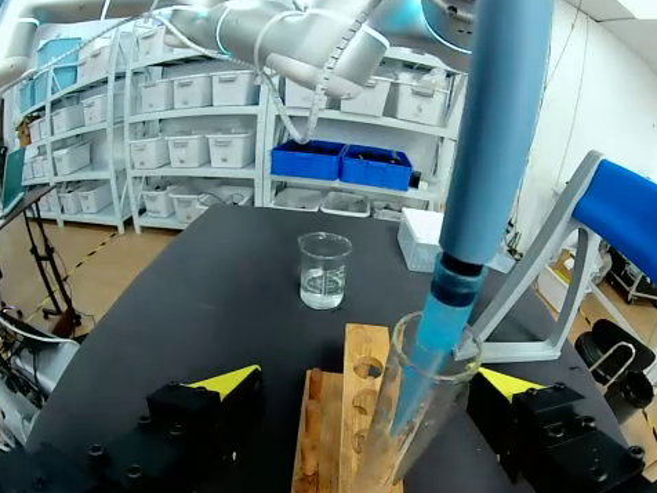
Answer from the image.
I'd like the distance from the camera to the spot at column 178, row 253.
Maybe 463 millimeters.
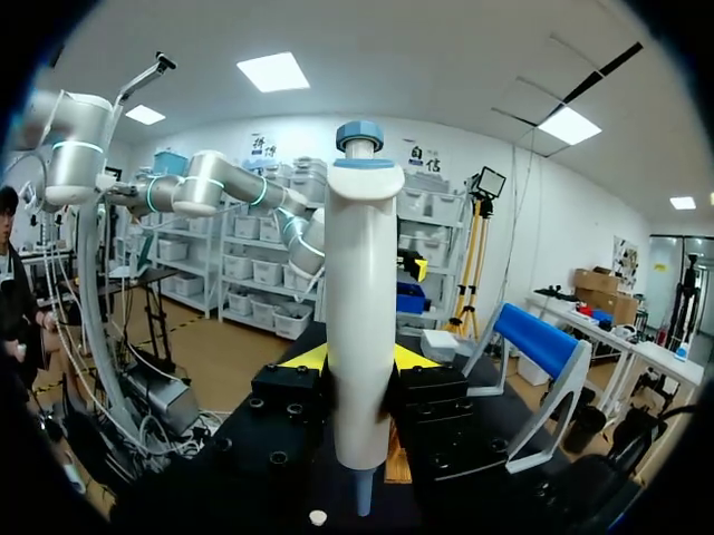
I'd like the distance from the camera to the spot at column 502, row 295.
Maybe 2425 millimeters.
